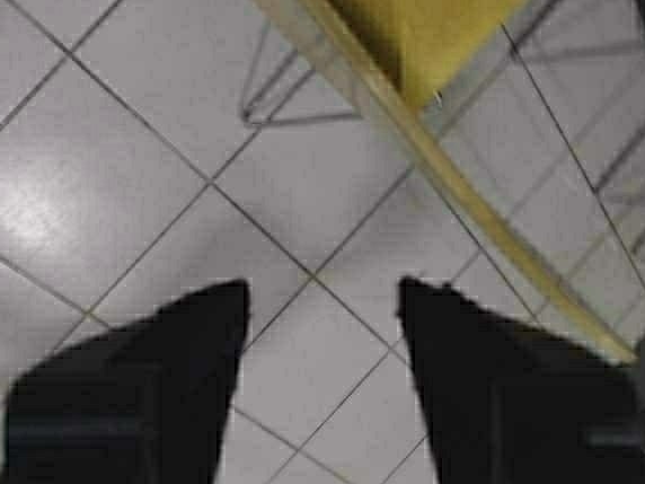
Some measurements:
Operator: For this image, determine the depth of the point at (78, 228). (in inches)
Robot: about 40.9 inches
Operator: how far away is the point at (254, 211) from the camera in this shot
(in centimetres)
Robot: about 115.9 centimetres
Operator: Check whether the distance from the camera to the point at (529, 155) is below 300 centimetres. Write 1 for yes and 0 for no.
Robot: 1
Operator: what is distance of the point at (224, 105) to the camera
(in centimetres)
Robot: about 107.7 centimetres
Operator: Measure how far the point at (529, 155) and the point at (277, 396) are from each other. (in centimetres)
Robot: about 63.7 centimetres
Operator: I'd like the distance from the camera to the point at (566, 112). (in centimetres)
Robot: about 139.4 centimetres
